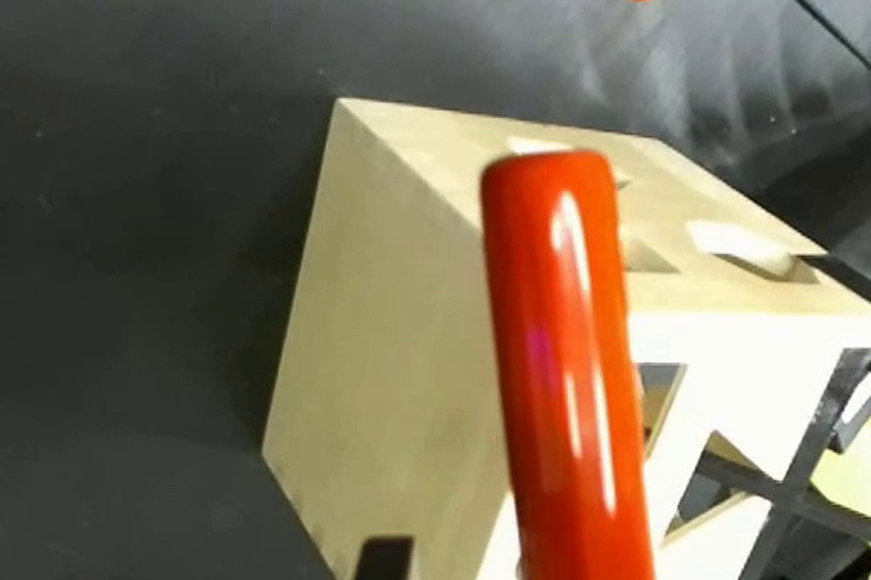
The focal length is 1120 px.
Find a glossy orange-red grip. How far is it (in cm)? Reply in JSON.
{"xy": [548, 190], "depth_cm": 14.9}
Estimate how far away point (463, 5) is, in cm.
36.1
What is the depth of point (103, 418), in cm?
38.5
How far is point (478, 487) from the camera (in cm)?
30.2
